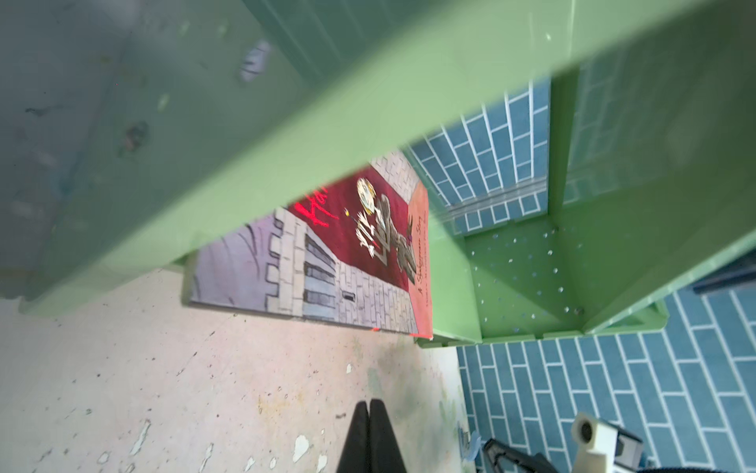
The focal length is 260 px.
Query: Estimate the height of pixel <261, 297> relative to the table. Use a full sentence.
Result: Relative to the table, the height of pixel <261, 297> is 13.4cm.
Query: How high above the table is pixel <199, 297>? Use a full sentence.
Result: Measured up from the table, pixel <199, 297> is at 13.4cm.
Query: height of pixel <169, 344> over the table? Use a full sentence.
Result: Pixel <169, 344> is 0.0cm above the table.
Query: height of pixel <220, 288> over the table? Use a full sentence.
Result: Relative to the table, the height of pixel <220, 288> is 13.4cm.
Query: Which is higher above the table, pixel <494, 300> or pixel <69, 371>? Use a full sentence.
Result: Of pixel <494, 300> and pixel <69, 371>, pixel <494, 300> is higher.
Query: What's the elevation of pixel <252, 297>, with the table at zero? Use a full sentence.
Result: Measured up from the table, pixel <252, 297> is at 13.4cm.
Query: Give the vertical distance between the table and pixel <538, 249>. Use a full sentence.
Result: Measured up from the table, pixel <538, 249> is at 24.4cm.
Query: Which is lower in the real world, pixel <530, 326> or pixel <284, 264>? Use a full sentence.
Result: The one that's lower is pixel <284, 264>.
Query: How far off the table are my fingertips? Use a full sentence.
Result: The fingertips are 15.4cm off the table.
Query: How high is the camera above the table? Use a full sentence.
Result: The lens's height over the table is 21.2cm.
